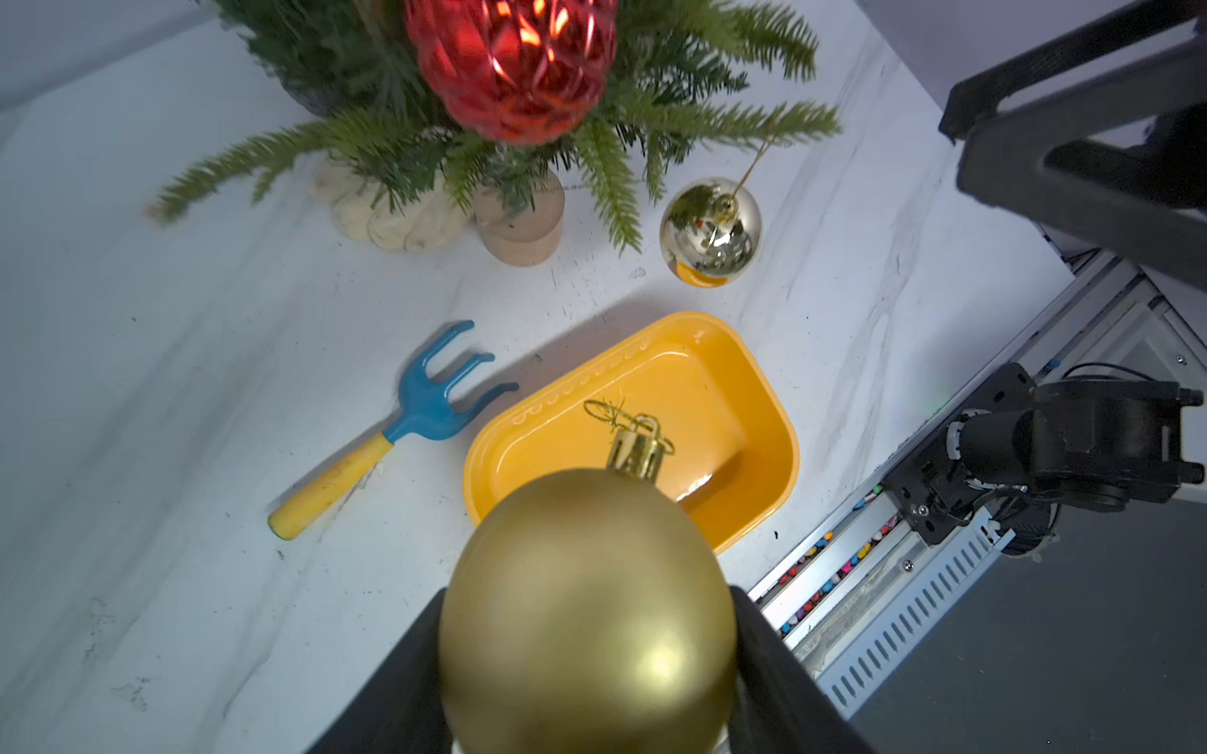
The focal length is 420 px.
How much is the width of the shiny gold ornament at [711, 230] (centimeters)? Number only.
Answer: 5.8
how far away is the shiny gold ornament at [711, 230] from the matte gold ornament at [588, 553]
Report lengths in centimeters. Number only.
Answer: 20.9
